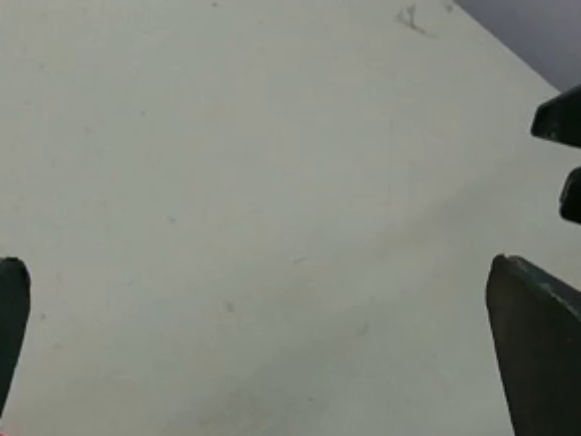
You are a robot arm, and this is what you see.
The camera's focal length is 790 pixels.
- Camera distance of the spot at pixel x=447, y=17?
- about 78.6 cm
- Determine the distance from the spot at pixel x=471, y=9 to the spot at pixel x=447, y=17.
- about 8.9 cm
- From where this photo was taken, how far away is the spot at pixel x=37, y=414?
- about 37.3 cm
- How far away from the viewer does the spot at pixel x=521, y=3 sit?
- about 81.4 cm
- dist the spot at pixel x=521, y=3 to the spot at pixel x=37, y=414?
- about 65.5 cm
- What's the spatial distance between the spot at pixel x=346, y=234 and the spot at pixel x=535, y=346?
- about 39.8 cm
- For this image, determine the depth of the spot at pixel x=346, y=234.
- about 52.3 cm
